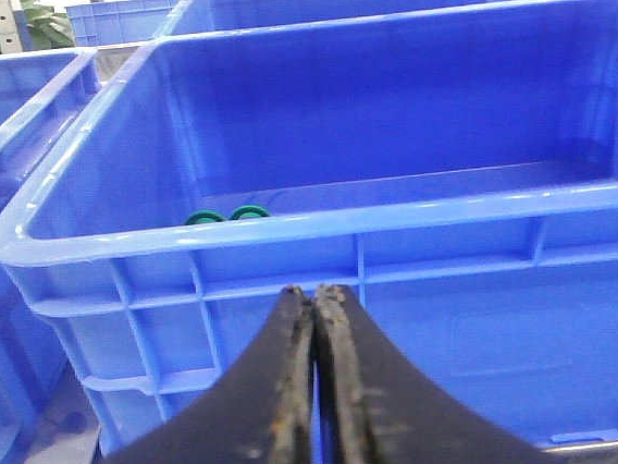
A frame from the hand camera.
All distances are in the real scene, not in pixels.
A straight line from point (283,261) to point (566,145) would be 0.43m long.
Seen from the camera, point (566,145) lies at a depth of 0.53m.
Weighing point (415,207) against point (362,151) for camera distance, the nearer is point (415,207).
